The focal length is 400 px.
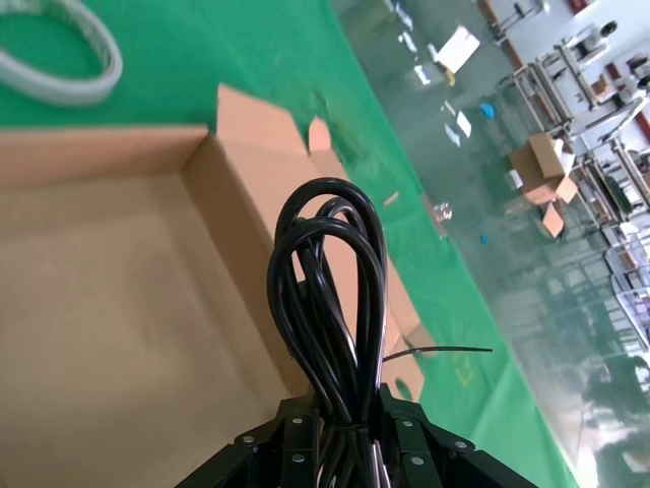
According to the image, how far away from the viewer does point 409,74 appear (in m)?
3.114

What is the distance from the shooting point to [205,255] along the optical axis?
308 mm

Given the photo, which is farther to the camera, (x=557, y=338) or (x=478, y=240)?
(x=557, y=338)

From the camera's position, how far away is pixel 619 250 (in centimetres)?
579.6

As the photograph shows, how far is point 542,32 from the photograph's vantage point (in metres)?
6.039

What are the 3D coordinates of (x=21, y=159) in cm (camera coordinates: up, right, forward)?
(4.6, -16.2, 20.9)

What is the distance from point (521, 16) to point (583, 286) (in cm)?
428.5

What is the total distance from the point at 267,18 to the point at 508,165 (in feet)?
13.467

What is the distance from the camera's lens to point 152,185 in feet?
0.975

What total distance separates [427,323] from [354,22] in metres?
2.795

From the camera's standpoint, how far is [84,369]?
8.72 inches

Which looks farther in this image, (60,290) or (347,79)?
(347,79)

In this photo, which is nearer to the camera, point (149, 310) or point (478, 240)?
point (149, 310)

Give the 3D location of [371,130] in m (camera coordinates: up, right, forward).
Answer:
(0.171, 0.065, 0.589)

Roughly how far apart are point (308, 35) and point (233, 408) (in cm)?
51.2

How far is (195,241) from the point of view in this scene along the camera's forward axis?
30.6 cm

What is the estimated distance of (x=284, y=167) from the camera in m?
0.379

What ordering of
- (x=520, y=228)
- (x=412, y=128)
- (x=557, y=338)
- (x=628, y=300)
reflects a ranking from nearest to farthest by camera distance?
(x=412, y=128), (x=557, y=338), (x=520, y=228), (x=628, y=300)

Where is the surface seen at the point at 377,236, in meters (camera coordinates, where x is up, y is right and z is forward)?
(0.004, 0.018, 0.141)

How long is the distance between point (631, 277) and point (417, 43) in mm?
4713

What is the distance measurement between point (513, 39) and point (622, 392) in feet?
17.335

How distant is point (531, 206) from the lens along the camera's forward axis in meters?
4.114

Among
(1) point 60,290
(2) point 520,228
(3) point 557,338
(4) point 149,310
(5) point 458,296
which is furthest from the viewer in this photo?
(2) point 520,228
